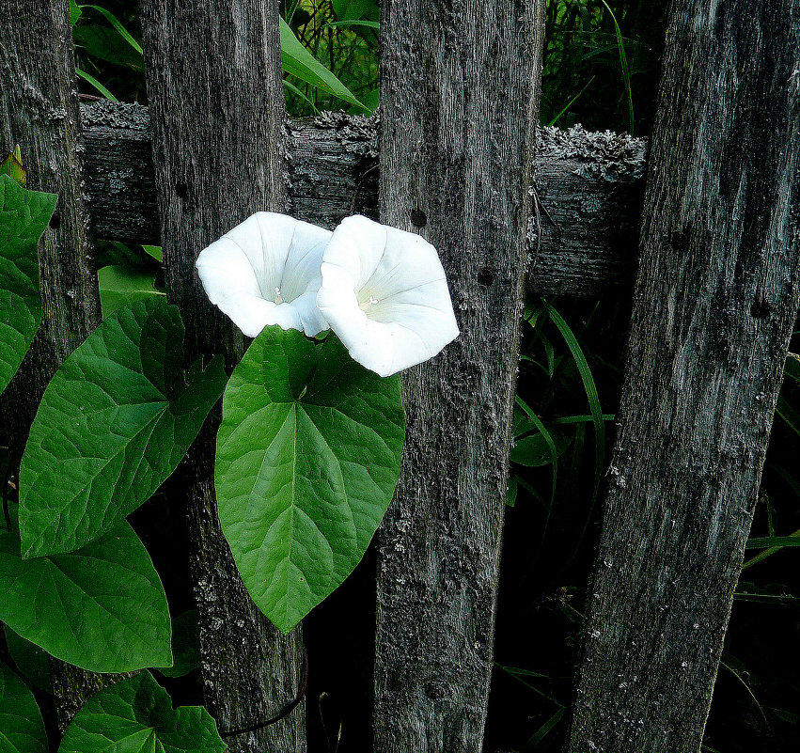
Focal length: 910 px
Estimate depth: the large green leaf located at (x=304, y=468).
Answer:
That's 0.36 m.
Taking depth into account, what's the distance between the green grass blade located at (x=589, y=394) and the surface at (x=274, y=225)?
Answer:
It comes to 0.17 m.
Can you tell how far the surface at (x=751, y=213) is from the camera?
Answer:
0.35 m or so.
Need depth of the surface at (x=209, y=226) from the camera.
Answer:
0.39 m, roughly.
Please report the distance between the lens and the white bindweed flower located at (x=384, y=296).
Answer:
Approximately 0.36 m.
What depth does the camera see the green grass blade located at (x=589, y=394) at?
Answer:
Estimated at 0.43 m.
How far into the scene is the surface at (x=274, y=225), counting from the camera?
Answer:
That's 0.36 m.
